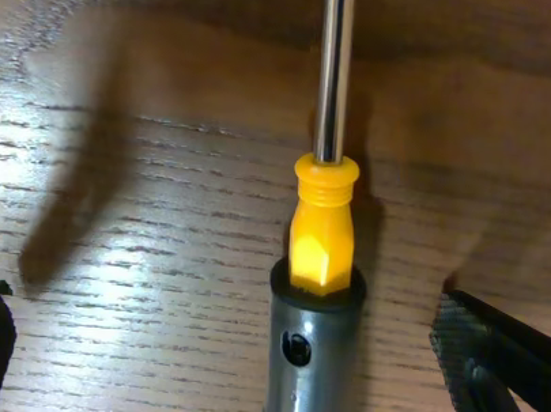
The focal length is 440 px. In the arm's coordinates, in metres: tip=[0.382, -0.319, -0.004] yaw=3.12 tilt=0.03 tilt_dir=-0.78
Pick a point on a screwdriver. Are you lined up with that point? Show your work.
Screwdriver: pixel (321, 235)
Where the gripper would land: (219, 309)
Offset right in the image ≈ 0.018 m
Offset up in the image ≈ 0.028 m
Image right, in the arm's axes = (cos(yaw), sin(yaw)) = (cos(3.12), sin(3.12)) = (-1.000, 0.022)
Image up, in the arm's axes = (-sin(yaw), cos(yaw)) = (-0.022, -1.000)
Move = offset right × image right + offset up × image up = 0.018 × (-1.000, 0.022) + 0.028 × (-0.022, -1.000) = (-0.019, -0.028) m
New position = tip + move = (0.382, -0.319) + (-0.019, -0.028) = (0.363, -0.347) m
Distance to move = √((-0.019)² + (-0.028)²) = 0.034 m
Lined up (within 0.02 m)? 0.034 ≥ 0.02, so no
